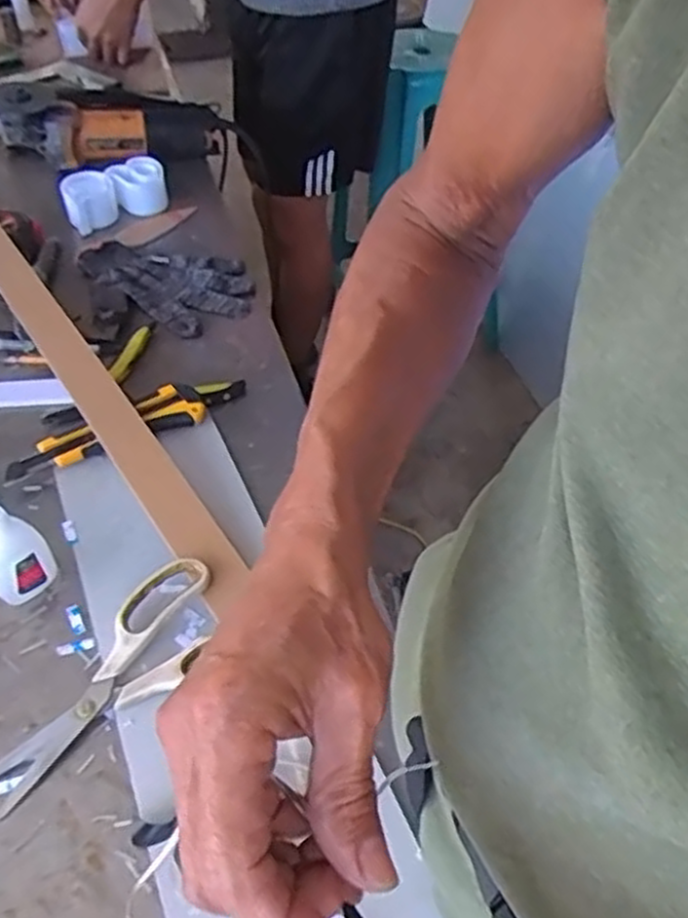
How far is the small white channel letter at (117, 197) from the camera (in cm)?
93.5
